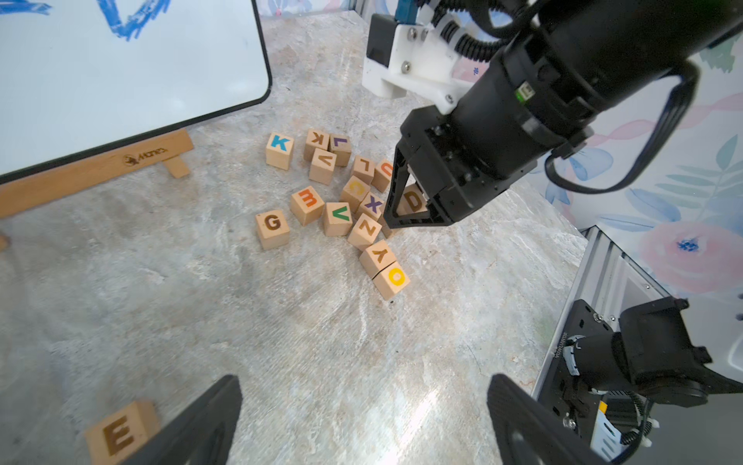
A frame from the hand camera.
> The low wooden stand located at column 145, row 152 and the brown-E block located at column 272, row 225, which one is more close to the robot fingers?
the brown-E block
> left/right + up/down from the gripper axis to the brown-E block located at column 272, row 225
0.105 m to the left; 0.034 m down
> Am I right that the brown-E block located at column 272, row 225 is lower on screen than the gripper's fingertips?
no
